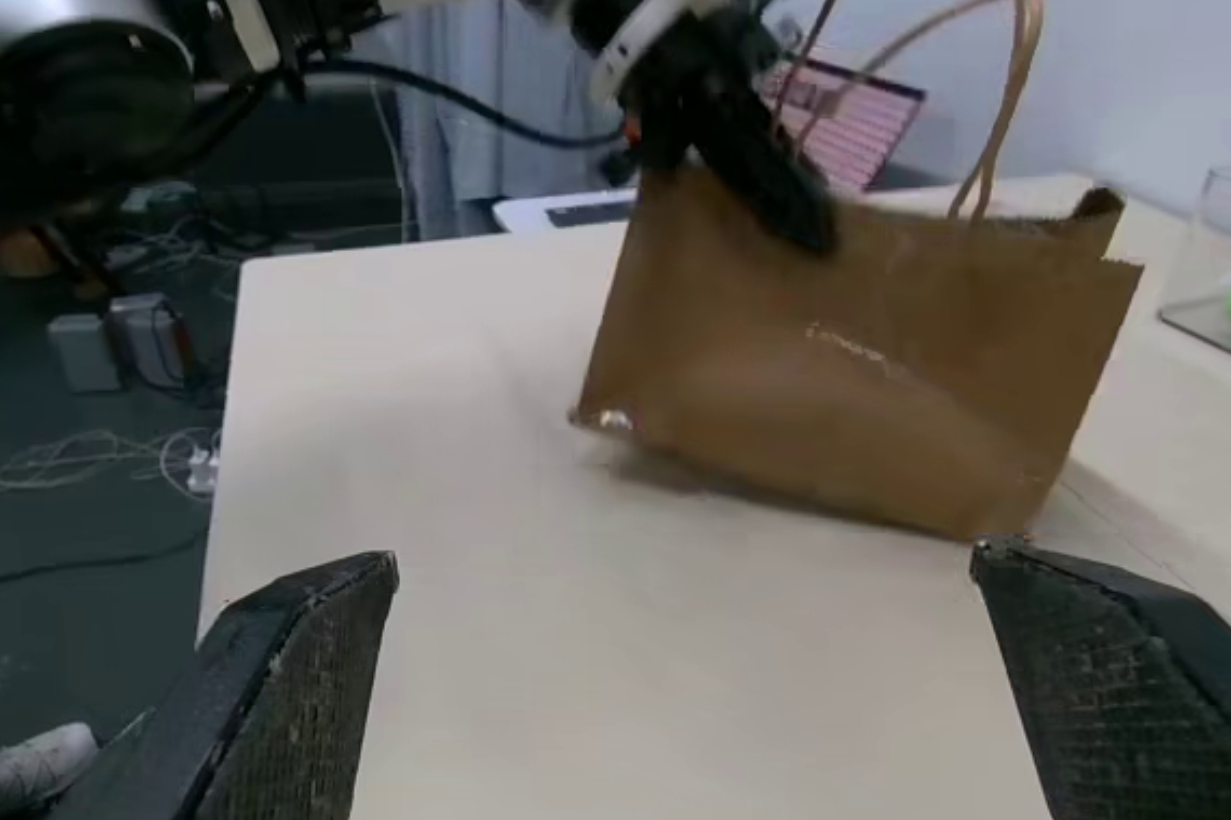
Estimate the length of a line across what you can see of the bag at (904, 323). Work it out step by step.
Actual size ≈ 19.7 cm
Endpoints: (627, 240), (1096, 381)
Apparent size = √((1096 − 627)² + (381 − 240)²) = 490 px
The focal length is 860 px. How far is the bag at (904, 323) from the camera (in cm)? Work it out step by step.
Distance = focal length × actual size ÷ apparent size = 860 × 19.7 ÷ 490 = 34.6 cm
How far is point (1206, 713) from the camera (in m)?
0.064
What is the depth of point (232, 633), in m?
0.074
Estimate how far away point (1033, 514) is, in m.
0.358
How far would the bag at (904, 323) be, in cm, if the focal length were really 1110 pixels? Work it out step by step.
Distance = focal length × actual size ÷ apparent size = 1110 × 19.7 ÷ 490 = 44.6 cm
